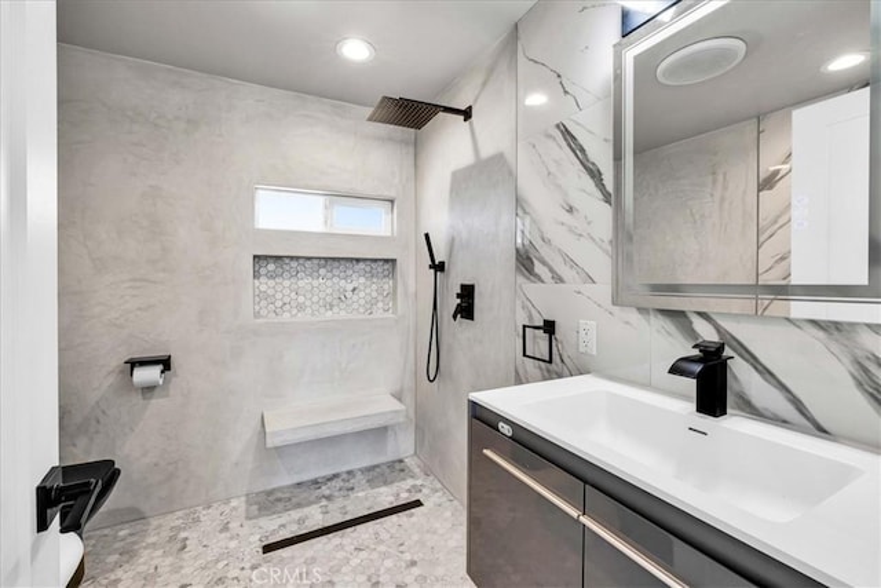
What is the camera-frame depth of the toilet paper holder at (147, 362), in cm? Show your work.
Edge pixels: (124, 363), (171, 359)
Physical size parallel to the image plane ~ 25.8 cm
Apparent size = sqrt((171 - 124)**2 + (363 - 359)**2) = 47 px
Focal length ~ 400 px
Distance = focal length * physical size / apparent size = 400 * 25.8 / 47 = 219.6 cm
